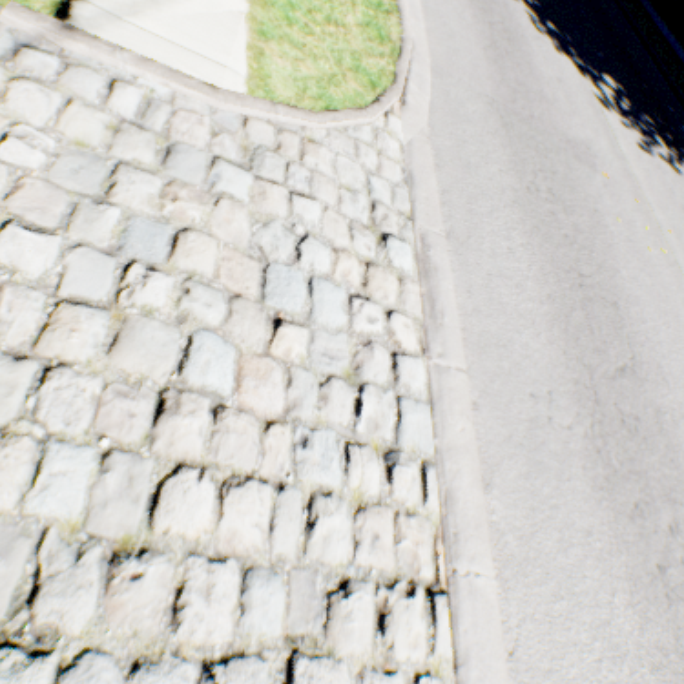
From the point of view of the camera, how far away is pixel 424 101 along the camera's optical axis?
243 inches

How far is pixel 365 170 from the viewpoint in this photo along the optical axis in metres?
4.86

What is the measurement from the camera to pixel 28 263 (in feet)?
9.29

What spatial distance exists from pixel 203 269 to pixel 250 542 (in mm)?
1502

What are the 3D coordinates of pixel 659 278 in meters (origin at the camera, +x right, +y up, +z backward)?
(3.90, 0.84, -7.34)

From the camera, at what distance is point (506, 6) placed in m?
9.90

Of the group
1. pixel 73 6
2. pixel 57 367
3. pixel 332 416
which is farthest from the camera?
pixel 73 6

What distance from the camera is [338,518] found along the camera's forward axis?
320cm

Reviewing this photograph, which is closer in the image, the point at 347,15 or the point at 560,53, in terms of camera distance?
the point at 347,15

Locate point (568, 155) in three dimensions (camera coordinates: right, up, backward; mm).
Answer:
(3066, 2567, -7776)

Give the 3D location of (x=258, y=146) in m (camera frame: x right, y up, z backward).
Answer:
(-0.63, 1.48, -4.18)

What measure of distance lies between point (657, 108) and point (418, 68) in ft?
27.1

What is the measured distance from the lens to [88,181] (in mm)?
3234

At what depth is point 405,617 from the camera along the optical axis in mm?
3187

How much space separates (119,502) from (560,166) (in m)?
6.81

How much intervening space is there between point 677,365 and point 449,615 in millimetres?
4416

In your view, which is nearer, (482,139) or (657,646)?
(657,646)

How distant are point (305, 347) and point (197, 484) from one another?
3.58 ft

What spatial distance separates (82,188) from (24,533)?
1.83 metres

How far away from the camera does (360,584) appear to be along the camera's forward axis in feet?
10.2

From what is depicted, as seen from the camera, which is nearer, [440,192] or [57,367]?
[57,367]

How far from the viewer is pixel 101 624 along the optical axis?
2379 millimetres

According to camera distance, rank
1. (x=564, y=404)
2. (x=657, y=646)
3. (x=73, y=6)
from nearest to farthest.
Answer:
(x=73, y=6) < (x=657, y=646) < (x=564, y=404)
